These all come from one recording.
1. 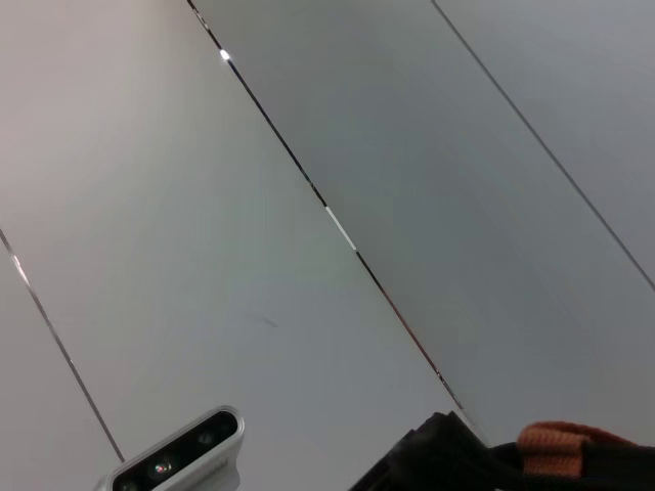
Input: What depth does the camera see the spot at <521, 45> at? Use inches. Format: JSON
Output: {"estimate_in": 20.6}
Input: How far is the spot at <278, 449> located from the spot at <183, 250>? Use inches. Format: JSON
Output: {"estimate_in": 11.8}
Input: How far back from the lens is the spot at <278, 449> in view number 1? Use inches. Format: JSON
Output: {"estimate_in": 31.9}
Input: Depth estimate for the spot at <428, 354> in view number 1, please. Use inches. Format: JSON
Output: {"estimate_in": 35.4}
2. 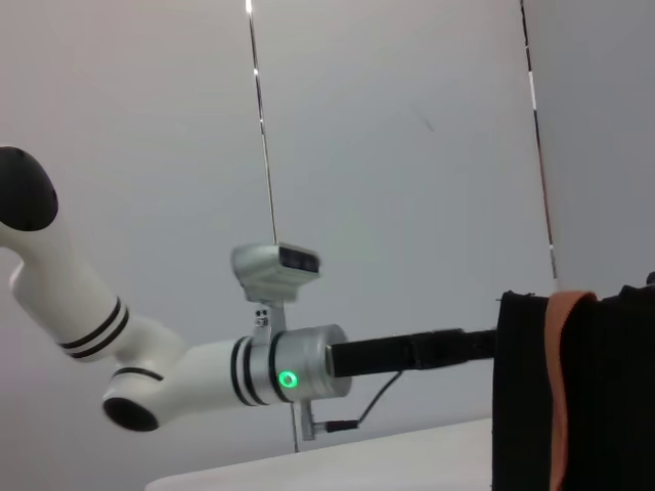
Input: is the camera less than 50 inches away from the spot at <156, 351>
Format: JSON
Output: {"estimate": true}
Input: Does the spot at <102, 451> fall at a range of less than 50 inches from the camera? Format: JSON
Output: {"estimate": true}
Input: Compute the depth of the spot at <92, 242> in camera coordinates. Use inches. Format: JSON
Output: {"estimate_in": 31.9}
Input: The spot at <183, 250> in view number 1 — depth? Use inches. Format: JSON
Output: {"estimate_in": 34.3}
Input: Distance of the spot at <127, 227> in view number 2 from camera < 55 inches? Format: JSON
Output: {"estimate": true}
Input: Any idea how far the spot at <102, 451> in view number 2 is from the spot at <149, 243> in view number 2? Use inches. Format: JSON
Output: {"estimate_in": 10.6}
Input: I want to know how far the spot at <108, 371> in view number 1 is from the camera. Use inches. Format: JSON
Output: {"estimate_in": 31.3}
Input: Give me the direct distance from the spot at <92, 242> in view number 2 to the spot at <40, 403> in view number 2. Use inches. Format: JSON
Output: {"estimate_in": 8.2}
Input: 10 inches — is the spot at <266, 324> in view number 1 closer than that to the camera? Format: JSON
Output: {"estimate": false}
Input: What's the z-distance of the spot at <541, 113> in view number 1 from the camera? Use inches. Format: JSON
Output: {"estimate_in": 21.2}
